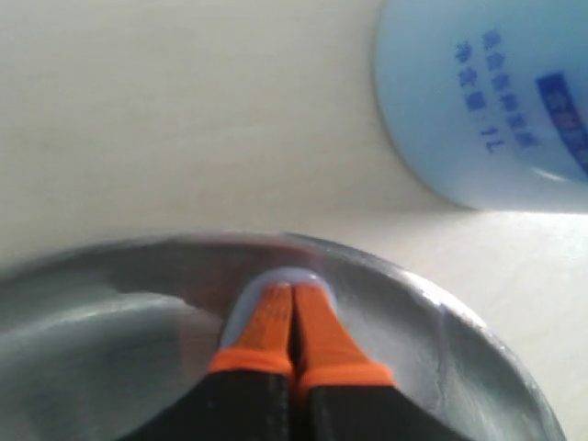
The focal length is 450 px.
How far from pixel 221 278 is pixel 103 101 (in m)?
0.054

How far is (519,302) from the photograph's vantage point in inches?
6.18

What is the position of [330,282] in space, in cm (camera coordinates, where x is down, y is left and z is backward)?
(2.2, -1.0, -12.3)

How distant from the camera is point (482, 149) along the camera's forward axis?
0.105m

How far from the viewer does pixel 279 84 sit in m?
0.130

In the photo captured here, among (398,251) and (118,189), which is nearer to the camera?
(118,189)

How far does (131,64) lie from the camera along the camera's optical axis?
0.117 meters

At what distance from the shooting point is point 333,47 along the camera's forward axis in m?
0.135

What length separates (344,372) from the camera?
78mm

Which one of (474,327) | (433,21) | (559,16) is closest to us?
(559,16)

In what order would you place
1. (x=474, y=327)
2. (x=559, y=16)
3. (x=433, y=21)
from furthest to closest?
(x=474, y=327), (x=433, y=21), (x=559, y=16)

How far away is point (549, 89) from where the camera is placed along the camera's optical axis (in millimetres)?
82

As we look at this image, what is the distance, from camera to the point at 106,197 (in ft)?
0.375

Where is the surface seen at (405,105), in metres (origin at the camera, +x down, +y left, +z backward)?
(-0.025, -0.030, -0.122)

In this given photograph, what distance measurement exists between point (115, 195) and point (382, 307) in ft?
0.256

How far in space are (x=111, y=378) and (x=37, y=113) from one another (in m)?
0.068

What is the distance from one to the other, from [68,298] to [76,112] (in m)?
0.045

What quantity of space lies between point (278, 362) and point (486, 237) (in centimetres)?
10.0

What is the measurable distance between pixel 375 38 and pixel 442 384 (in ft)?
0.356

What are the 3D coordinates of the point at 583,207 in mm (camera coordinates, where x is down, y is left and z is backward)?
(2, -67, -105)

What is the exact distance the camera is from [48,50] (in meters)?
0.110

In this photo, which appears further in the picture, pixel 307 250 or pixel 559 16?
pixel 307 250
